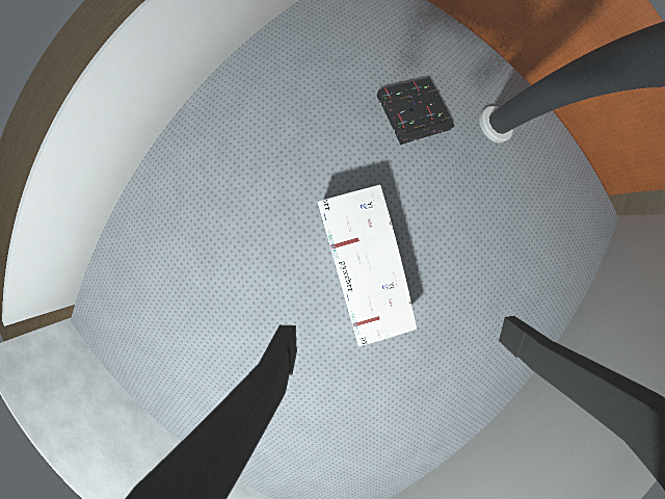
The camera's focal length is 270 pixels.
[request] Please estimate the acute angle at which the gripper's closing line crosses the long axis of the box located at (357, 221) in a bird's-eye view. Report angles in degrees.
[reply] Roughly 73 degrees.
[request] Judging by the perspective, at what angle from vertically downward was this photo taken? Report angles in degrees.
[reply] Roughly 4 degrees.
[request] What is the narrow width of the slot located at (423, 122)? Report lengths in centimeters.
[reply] Roughly 2.0 centimetres.
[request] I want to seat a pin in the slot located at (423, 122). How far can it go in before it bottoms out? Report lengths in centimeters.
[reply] Roughly 0.5 centimetres.
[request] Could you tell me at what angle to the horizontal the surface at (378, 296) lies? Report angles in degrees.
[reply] Roughly 0 degrees.
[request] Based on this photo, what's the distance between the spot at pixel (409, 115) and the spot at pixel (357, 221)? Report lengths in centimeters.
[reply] Roughly 25.9 centimetres.
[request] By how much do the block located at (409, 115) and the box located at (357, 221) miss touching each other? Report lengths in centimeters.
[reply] Roughly 12.1 centimetres.
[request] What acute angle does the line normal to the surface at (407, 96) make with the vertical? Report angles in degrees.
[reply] Roughly 0 degrees.
